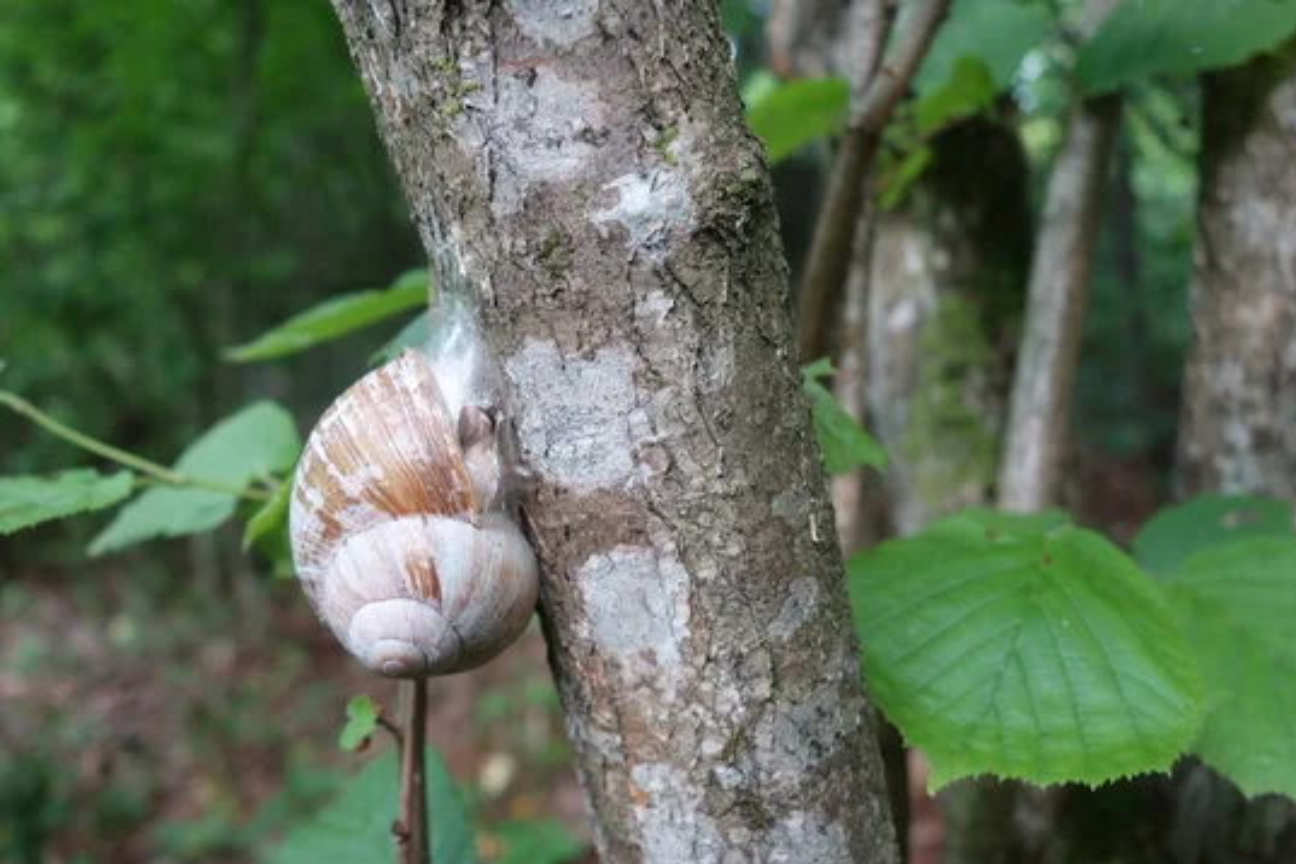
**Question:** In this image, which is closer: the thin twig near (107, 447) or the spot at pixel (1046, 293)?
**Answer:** thin twig near (107, 447)

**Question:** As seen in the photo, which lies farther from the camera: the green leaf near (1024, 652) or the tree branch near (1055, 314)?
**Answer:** tree branch

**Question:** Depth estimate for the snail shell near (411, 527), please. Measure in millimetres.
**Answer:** 174

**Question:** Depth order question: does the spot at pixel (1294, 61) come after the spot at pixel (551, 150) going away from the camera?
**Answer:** yep

